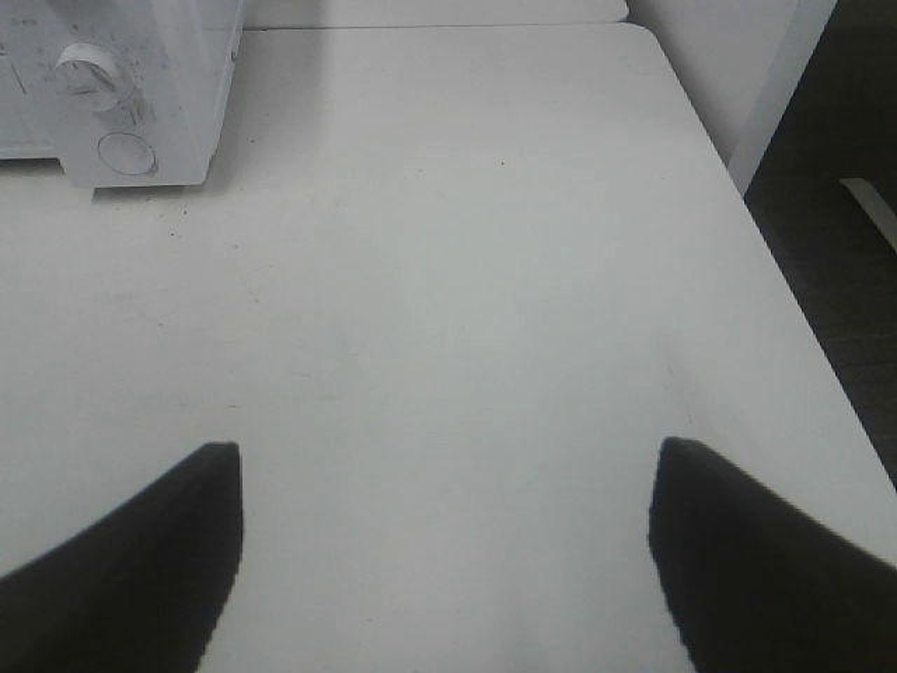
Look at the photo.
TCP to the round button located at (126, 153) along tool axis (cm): 39.1
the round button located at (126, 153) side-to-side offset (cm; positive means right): -21.1
